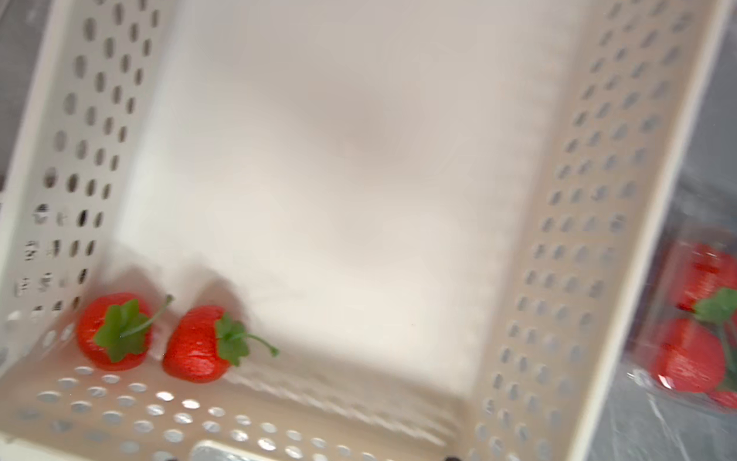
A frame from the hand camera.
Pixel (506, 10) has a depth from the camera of 26 cm.
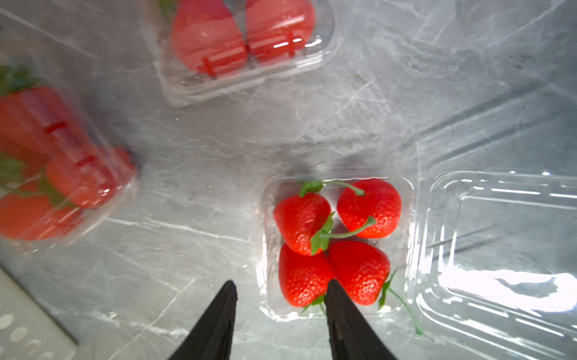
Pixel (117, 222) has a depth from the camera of 17 cm.
